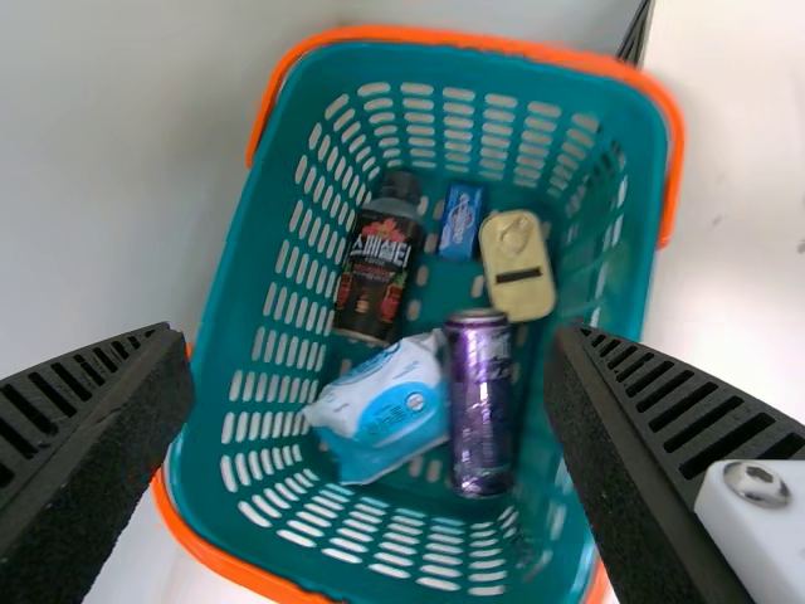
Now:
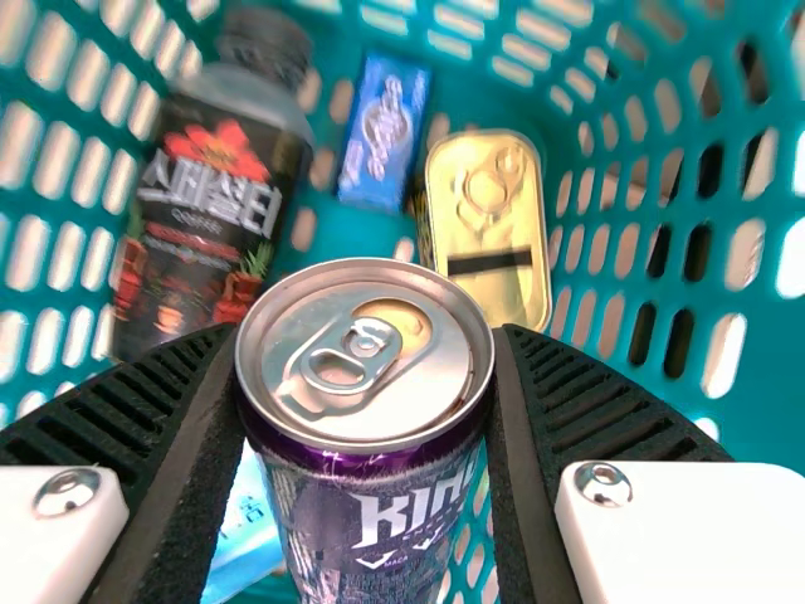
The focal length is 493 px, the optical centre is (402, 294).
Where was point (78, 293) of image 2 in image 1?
[323, 298]
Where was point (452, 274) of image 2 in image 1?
[498, 283]
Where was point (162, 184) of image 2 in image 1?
[360, 247]
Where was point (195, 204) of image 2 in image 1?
[374, 254]
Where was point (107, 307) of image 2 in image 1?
[332, 307]
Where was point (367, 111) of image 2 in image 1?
[452, 211]
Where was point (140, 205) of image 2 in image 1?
[349, 258]
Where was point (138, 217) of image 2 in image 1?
[349, 262]
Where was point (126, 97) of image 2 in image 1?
[345, 213]
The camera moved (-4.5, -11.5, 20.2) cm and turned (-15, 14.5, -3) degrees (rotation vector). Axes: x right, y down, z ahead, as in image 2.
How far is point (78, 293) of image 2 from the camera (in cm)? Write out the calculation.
Match in image 1: (323, 298)
Lens distortion: small
Without the rotation = (323, 298) rotated by (15, -14.5, 3) degrees = (184, 152)
Shift in y = 152 - 293 = -141 px
Pixels from centre = 152 - 294 = -142 px
Depth = (focal length * move down - pixels from centre * move ahead) / shift = (493 * (-11.5) - (-142) * 20.2) / (-141) = (-5669.5 - (-2868.4)) / (-141) = -2801.1 / (-141) = 19.9 cm
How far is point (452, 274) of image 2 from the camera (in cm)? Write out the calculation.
Match in image 1: (498, 283)
Lens distortion: small
Without the rotation = (498, 283) rotated by (15, -14.5, 3) degrees = (377, 153)
Shift in y = 153 - 274 = -121 px
Pixels from centre = 153 - 294 = -141 px
Depth = (focal length * move down - pixels from centre * move ahead) / shift = (493 * (-11.5) - (-141) * 20.2) / (-121) = (-5669.5 - (-2848.2)) / (-121) = -2821.3 / (-121) = 23.3 cm
